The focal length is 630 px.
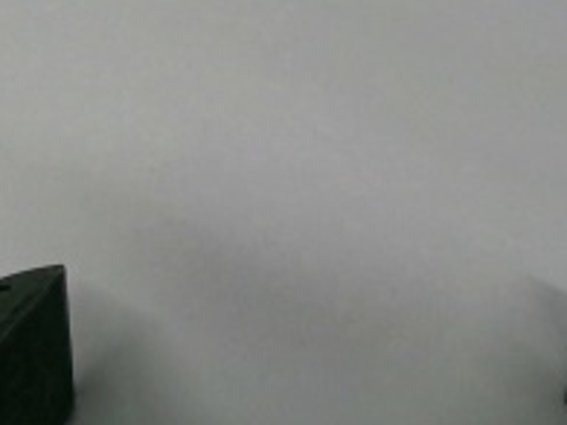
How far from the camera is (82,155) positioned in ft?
0.41

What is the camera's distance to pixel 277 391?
0.10m

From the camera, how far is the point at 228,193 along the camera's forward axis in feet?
0.40

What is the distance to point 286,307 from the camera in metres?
0.11

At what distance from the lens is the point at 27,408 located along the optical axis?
2.77 inches

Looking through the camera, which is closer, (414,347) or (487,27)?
(414,347)

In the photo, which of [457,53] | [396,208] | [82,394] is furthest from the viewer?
[457,53]

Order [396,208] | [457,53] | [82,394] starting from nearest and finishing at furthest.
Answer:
[82,394]
[396,208]
[457,53]

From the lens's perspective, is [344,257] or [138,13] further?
[138,13]

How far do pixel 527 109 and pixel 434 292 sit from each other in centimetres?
4.9

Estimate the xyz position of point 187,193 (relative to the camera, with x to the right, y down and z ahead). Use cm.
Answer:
(-1.8, -0.3, 12.1)

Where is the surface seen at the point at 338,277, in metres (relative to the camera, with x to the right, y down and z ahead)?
(0.010, 0.012, 0.112)

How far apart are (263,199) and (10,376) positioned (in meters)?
0.06

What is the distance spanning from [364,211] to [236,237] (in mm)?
25

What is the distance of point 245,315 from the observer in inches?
4.25

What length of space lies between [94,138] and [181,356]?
5.0cm

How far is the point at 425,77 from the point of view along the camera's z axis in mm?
139

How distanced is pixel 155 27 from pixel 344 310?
7.9 cm

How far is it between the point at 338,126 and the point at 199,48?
37 millimetres

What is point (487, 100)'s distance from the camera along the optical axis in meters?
0.14

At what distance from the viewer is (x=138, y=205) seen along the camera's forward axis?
119 mm

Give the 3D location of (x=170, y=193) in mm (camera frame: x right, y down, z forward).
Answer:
(-22, -3, 121)

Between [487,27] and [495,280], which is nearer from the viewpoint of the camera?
[495,280]
